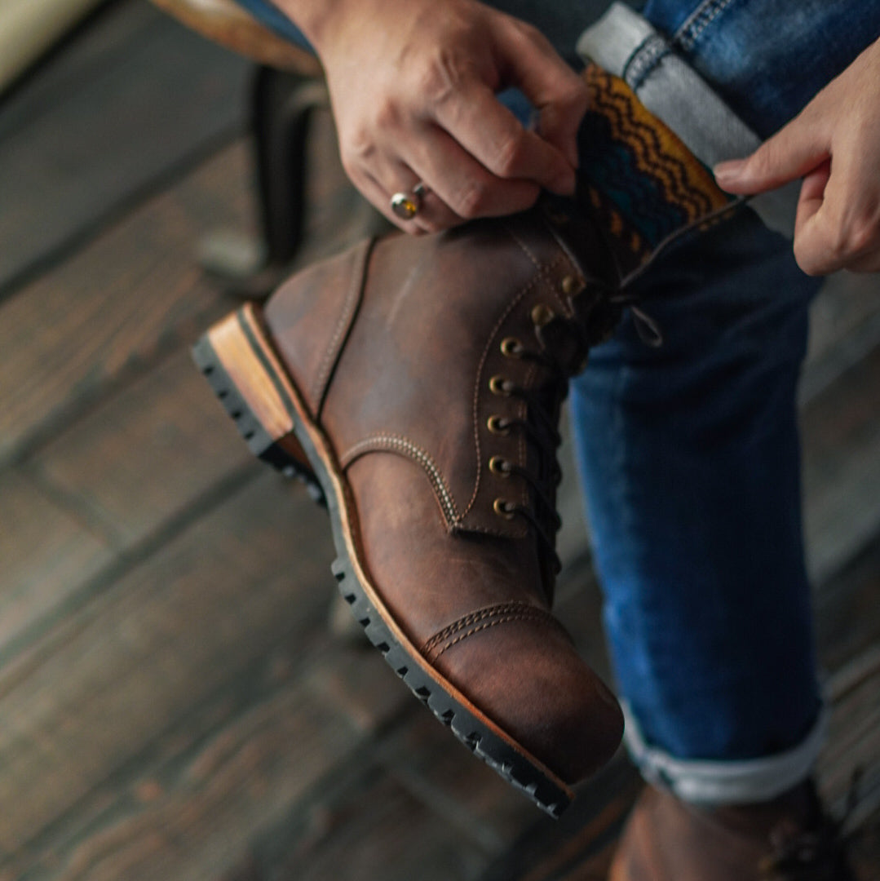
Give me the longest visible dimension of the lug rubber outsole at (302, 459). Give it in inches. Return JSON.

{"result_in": 12.0}

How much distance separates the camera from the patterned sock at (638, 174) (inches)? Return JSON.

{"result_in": 30.9}

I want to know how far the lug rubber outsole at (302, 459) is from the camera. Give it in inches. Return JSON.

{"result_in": 33.9}

